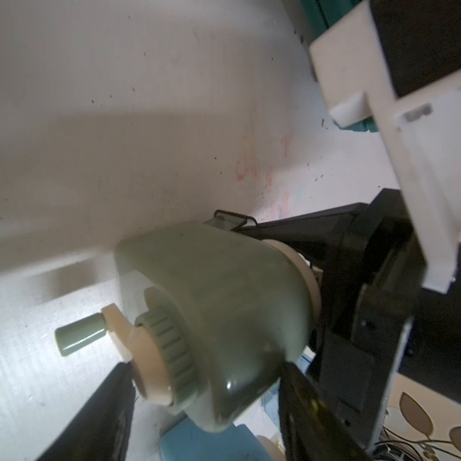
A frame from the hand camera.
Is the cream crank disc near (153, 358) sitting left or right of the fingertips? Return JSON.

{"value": "left"}

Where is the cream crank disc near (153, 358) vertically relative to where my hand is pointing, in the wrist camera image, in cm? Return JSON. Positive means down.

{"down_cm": -1.8}

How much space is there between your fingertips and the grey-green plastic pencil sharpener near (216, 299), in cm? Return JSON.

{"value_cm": 3.1}

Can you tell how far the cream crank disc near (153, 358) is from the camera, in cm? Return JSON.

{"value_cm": 8.0}

